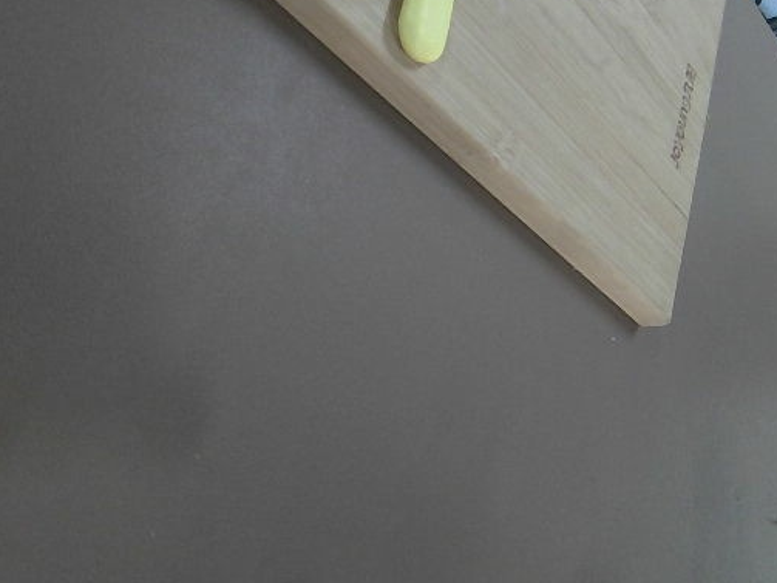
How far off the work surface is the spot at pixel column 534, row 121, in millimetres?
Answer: 17 mm
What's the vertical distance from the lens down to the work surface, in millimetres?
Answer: 200 mm
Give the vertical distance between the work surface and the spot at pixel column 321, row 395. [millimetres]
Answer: 0 mm
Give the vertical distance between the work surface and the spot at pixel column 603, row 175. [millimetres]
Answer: 18 mm
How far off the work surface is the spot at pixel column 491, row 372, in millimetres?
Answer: 0 mm
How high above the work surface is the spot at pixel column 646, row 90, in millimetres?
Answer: 18 mm
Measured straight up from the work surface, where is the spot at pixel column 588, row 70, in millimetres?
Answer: 18 mm
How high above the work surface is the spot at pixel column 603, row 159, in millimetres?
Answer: 18 mm
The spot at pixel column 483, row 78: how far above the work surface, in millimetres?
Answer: 17 mm
